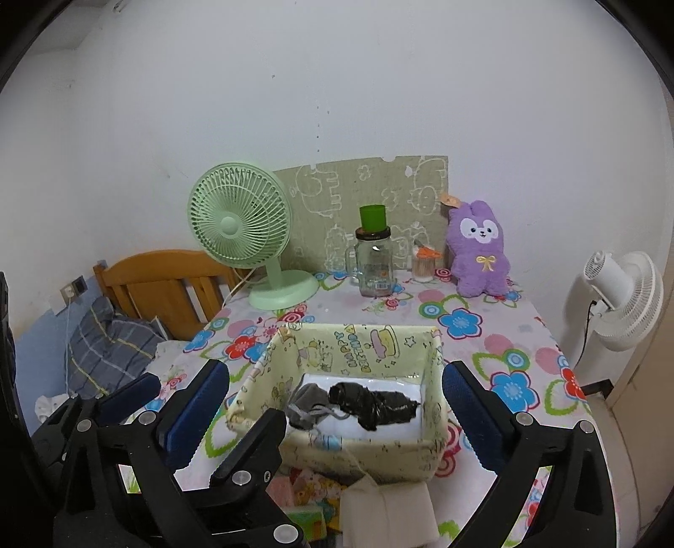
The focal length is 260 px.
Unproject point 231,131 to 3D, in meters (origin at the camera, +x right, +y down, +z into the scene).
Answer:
(-0.269, -0.408, 0.543)

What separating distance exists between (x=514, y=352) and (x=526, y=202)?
1.325 feet

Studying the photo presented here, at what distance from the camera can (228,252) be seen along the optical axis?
461 millimetres

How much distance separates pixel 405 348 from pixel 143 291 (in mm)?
1036

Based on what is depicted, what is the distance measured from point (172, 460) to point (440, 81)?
0.69 metres

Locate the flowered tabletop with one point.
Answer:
[518,338]

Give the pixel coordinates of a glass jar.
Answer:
(372, 265)

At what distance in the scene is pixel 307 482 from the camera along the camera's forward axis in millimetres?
205

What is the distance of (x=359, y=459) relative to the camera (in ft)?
0.60

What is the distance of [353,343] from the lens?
307mm

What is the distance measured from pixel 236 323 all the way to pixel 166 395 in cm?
22.0

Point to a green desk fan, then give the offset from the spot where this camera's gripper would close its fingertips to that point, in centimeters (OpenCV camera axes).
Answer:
[240, 227], offset (-16.6, -14.3, 29.5)

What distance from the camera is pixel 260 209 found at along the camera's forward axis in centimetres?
41.2

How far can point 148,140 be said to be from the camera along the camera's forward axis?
0.57 meters

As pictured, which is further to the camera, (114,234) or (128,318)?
(128,318)

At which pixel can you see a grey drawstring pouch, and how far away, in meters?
(304, 405), 0.263 meters

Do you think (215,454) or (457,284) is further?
(457,284)

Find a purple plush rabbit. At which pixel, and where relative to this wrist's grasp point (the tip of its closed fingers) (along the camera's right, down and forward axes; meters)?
(480, 252), offset (0.292, -0.110, 0.332)

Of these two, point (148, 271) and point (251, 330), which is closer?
point (251, 330)

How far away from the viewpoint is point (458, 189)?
523 mm

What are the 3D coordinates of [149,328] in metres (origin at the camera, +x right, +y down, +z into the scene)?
(-0.725, 0.153, 0.820)

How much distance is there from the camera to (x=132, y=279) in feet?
2.75
